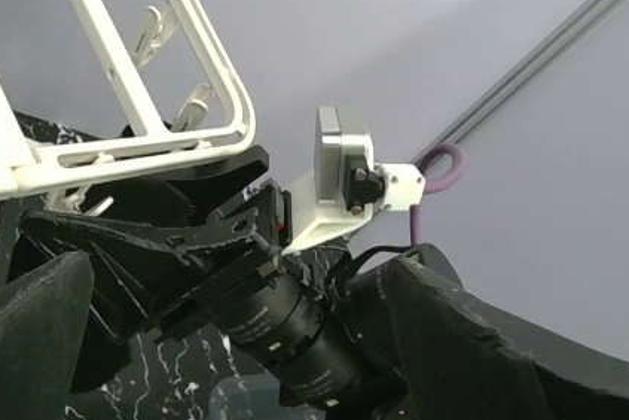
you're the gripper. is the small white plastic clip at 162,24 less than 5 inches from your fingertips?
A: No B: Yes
A
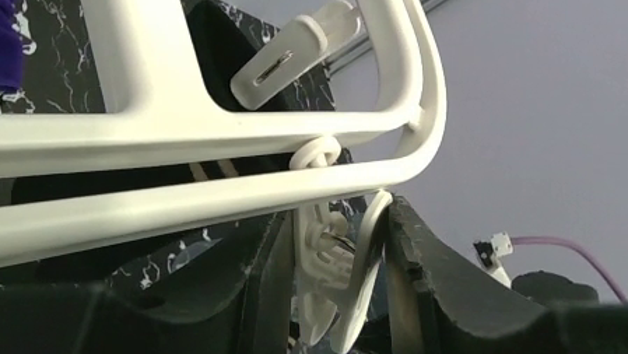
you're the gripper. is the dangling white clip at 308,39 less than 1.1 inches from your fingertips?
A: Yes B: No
B
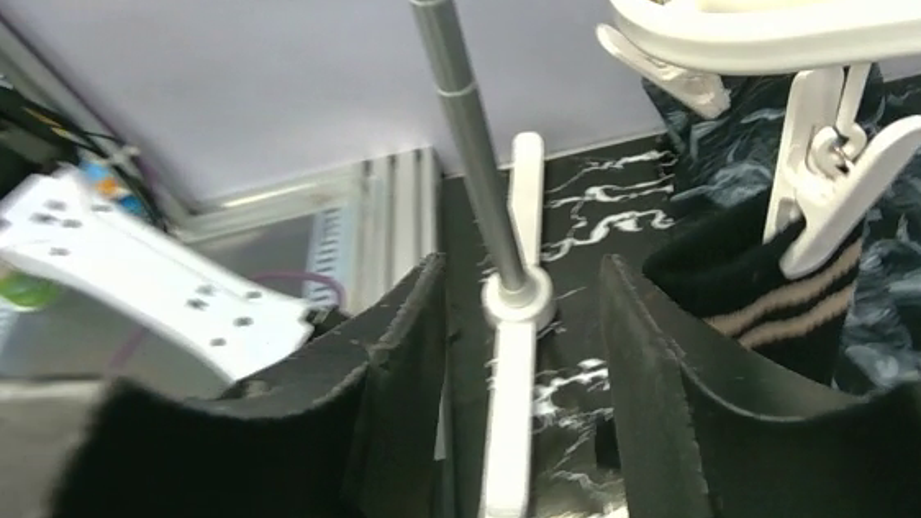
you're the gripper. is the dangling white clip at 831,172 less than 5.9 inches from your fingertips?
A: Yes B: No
A
